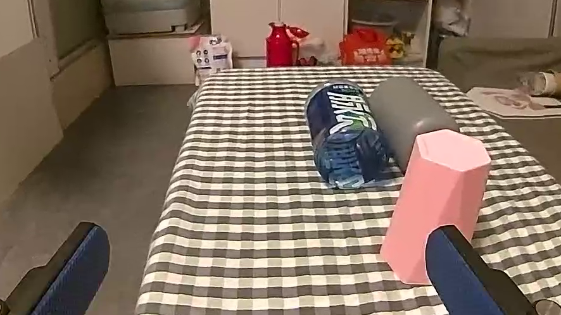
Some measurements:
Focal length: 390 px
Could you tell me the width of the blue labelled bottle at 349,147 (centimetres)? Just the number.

6

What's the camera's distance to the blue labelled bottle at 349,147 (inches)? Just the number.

13

